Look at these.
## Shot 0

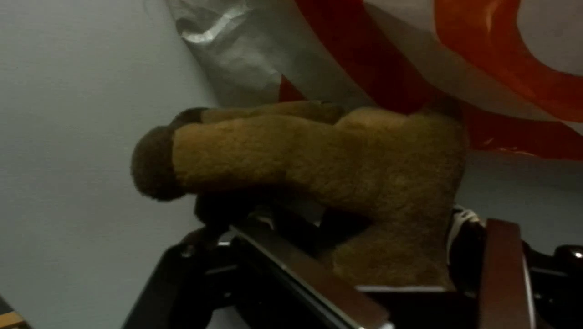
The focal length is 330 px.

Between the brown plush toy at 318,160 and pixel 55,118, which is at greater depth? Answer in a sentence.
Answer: As for the brown plush toy at 318,160 and pixel 55,118, the farther away is pixel 55,118.
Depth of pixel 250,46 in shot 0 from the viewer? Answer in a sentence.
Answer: The z-distance from the camera to pixel 250,46 in shot 0 is 14.2 cm.
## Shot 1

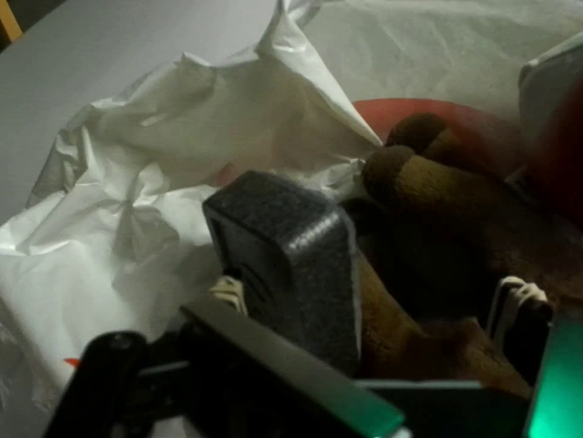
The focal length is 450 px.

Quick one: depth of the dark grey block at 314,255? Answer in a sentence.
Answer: The distance from the camera to the dark grey block at 314,255 comes out to 14.1 cm.
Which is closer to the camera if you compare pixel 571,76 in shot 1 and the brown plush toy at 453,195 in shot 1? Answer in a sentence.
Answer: Of the two, pixel 571,76 in shot 1 and the brown plush toy at 453,195 in shot 1, the one nearest the camera is pixel 571,76 in shot 1.
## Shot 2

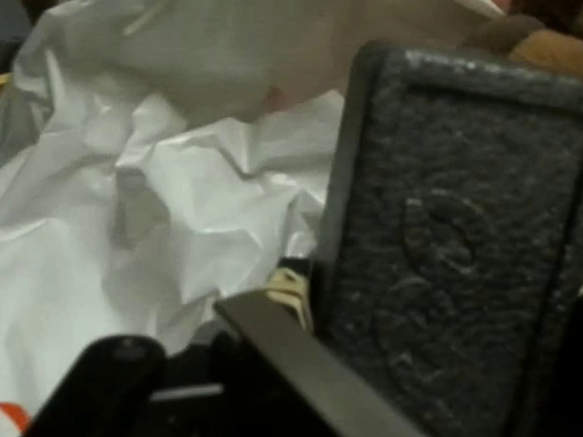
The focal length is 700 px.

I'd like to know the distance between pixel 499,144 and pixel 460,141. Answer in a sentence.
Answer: A string stretched from pixel 499,144 to pixel 460,141 would measure 0.7 cm.
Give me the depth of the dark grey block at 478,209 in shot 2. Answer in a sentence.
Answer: The dark grey block at 478,209 in shot 2 lies at roughly 13.0 cm from the camera.
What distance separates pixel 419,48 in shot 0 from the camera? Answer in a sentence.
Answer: The image puts pixel 419,48 in shot 0 at a depth of 11.7 cm.
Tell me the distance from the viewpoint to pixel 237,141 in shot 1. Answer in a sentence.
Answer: In camera coordinates, pixel 237,141 in shot 1 has a depth of 22.4 cm.
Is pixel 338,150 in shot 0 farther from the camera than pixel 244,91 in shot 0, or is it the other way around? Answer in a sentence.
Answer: Of pixel 338,150 in shot 0 and pixel 244,91 in shot 0, the one sitting further away is pixel 244,91 in shot 0.
